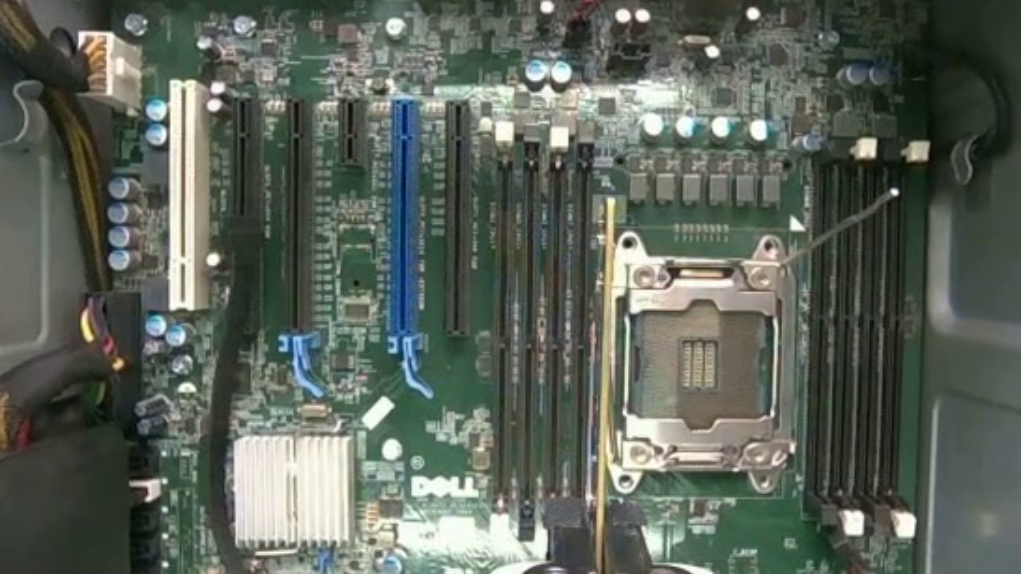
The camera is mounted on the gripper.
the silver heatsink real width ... 5 cm
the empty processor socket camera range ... 29 cm
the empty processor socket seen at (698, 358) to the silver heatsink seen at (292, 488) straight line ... 17 cm
